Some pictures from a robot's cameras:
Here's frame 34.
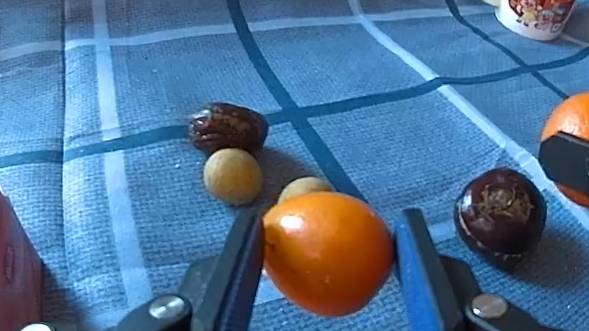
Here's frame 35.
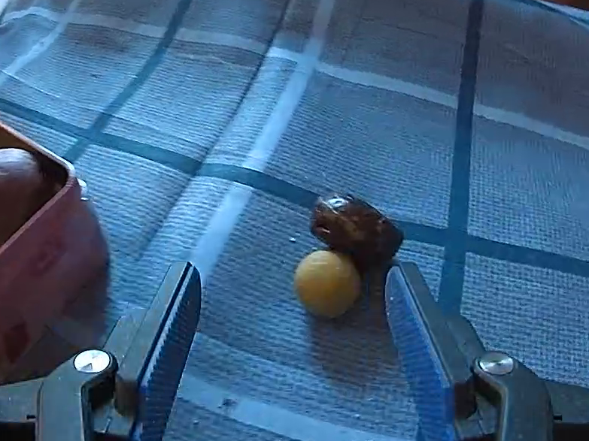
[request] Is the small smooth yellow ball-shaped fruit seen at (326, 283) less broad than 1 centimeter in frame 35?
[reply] no
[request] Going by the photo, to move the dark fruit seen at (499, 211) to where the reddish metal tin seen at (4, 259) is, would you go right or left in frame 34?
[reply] left
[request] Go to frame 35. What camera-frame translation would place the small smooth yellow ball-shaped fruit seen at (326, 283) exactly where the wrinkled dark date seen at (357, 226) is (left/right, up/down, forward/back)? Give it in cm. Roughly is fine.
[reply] right by 1, up by 2 and forward by 1
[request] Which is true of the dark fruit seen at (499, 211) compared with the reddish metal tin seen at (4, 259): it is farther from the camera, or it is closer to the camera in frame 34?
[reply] farther
